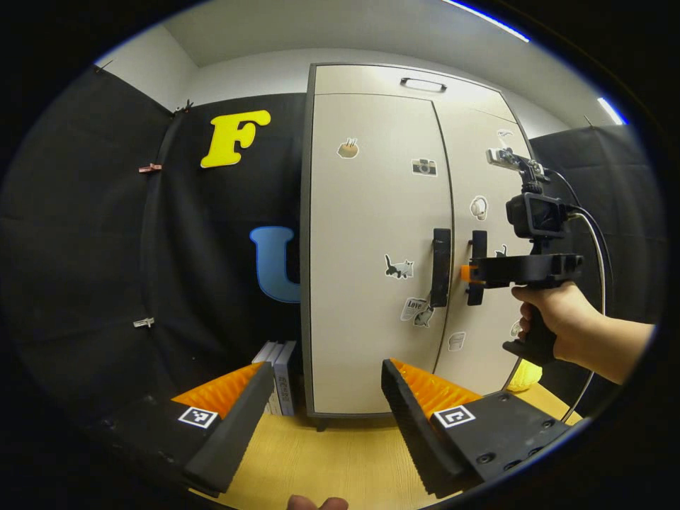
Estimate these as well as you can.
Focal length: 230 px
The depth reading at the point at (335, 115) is 38cm.
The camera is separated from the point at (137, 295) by 61cm.
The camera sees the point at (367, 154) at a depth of 38cm.
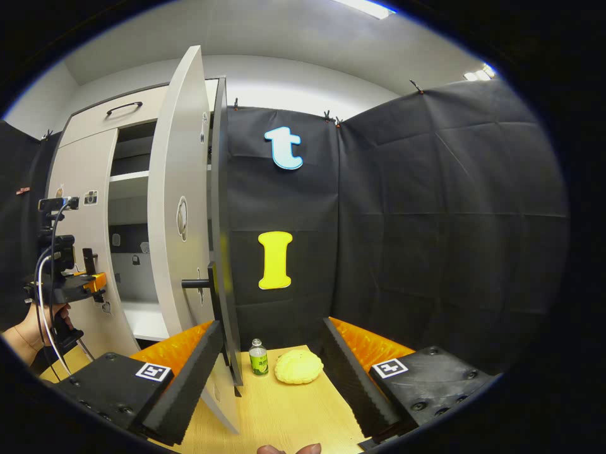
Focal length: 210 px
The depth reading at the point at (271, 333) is 89cm.
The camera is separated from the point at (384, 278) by 79cm.
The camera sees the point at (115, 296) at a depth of 27cm.
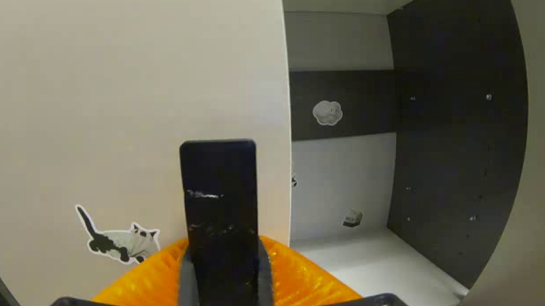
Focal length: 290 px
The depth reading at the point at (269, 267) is 12cm.
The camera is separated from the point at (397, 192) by 49cm.
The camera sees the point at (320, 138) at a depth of 47cm.
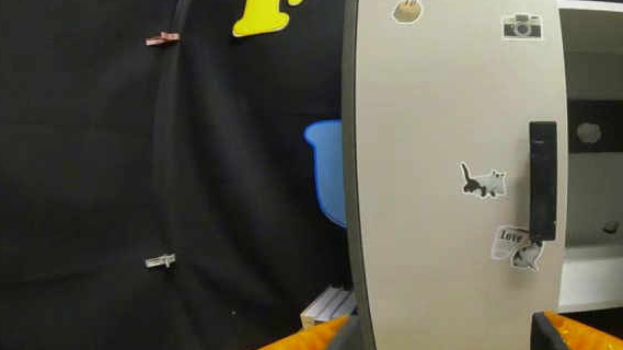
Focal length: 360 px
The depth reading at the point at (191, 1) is 99cm.
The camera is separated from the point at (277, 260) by 98cm.
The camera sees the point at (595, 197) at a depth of 53cm.
